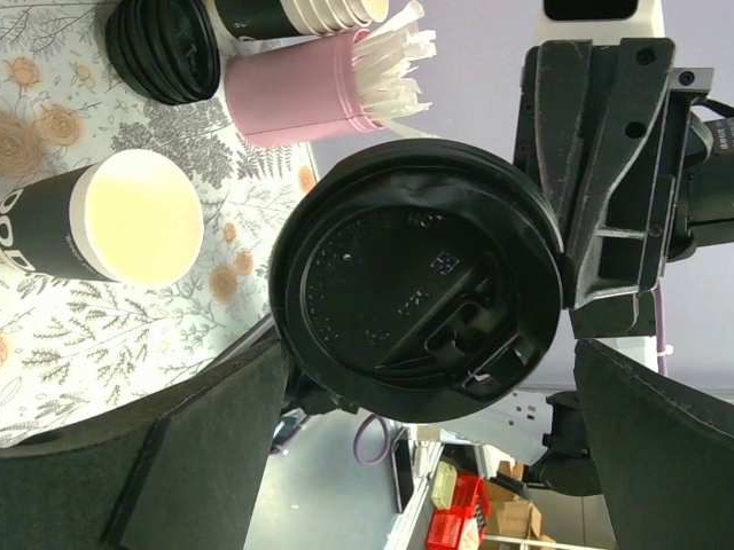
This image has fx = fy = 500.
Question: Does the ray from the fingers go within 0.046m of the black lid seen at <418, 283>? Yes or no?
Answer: Yes.

